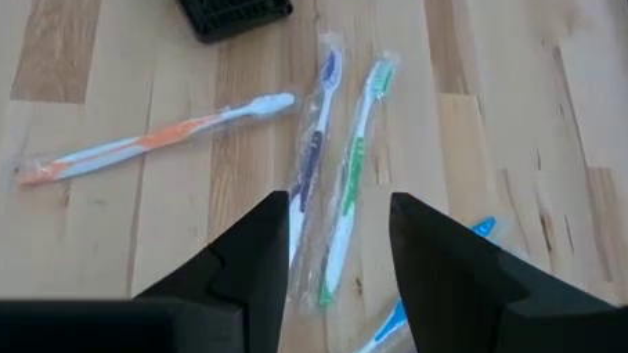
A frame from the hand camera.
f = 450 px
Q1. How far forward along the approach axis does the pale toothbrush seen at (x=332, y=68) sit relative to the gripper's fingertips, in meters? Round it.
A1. Roughly 0.24 meters.

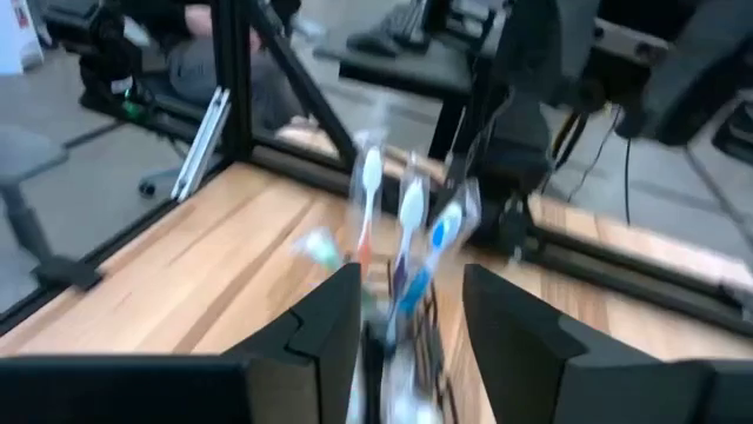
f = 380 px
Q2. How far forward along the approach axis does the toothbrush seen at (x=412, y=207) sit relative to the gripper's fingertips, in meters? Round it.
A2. Roughly 0.13 meters.

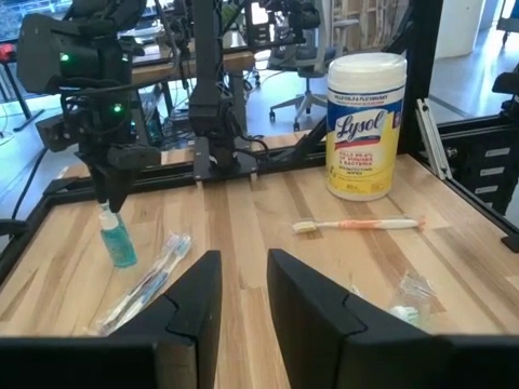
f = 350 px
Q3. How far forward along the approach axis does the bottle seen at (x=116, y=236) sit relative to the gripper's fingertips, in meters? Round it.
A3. Roughly 0.35 meters.

